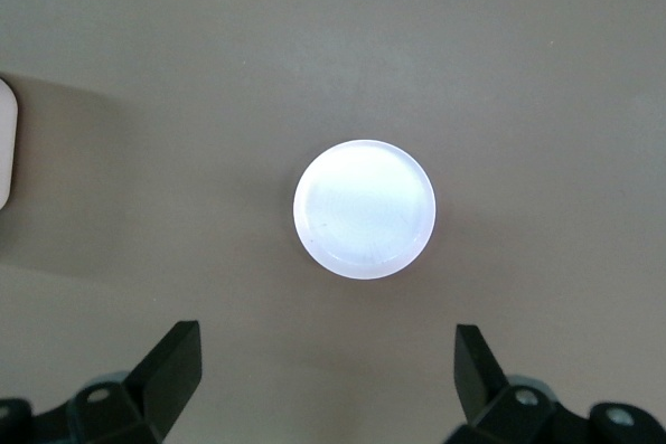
Left or right: which way must the jaws travel to line up with the pink plate located at (364, 208)? Answer in JSON. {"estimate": "right"}
At what distance from the camera does the pink plate located at (364, 208) appear? [millimeters] Answer in JSON. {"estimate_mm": 573}
